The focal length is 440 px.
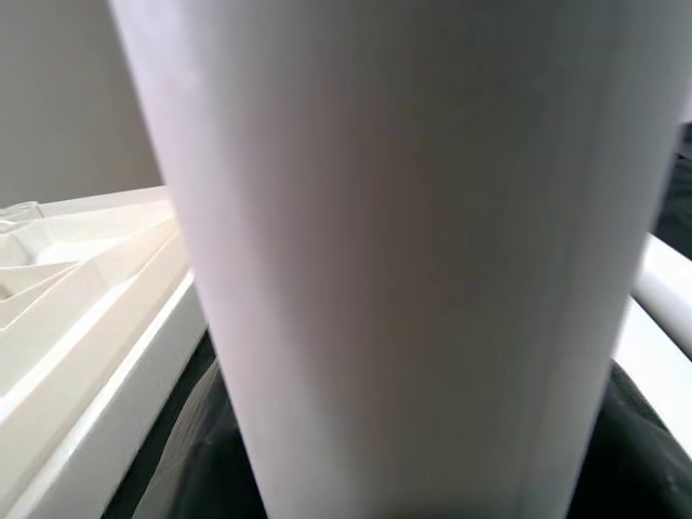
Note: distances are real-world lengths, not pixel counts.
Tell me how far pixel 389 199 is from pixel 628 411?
0.050 m

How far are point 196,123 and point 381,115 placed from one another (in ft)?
0.063

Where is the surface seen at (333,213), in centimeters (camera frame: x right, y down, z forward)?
(-0.1, -0.4, 4.3)

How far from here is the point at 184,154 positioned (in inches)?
1.86

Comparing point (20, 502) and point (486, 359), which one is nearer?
point (486, 359)

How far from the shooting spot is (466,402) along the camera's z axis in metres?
0.054

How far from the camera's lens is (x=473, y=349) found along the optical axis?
50 millimetres

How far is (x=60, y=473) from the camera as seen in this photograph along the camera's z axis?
0.578ft

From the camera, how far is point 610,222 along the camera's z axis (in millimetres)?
48

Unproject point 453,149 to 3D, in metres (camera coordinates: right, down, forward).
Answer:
(0.010, -0.010, 0.040)

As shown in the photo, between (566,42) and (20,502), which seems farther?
(20,502)

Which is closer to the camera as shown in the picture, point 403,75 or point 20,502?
point 403,75

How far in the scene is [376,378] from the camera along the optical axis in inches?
2.05

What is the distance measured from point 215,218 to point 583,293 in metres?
0.043

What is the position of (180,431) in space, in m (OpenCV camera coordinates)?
(-0.025, 0.026, 0.065)

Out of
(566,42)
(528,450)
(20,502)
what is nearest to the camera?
(566,42)

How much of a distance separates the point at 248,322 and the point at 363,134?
2.7 centimetres

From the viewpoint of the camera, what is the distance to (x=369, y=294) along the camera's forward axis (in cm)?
4.7

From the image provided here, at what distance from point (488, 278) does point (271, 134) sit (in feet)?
0.086

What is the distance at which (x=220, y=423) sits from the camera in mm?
65

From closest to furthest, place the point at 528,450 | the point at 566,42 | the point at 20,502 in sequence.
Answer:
1. the point at 566,42
2. the point at 528,450
3. the point at 20,502

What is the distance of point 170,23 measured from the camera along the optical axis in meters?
0.040

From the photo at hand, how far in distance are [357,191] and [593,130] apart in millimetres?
23
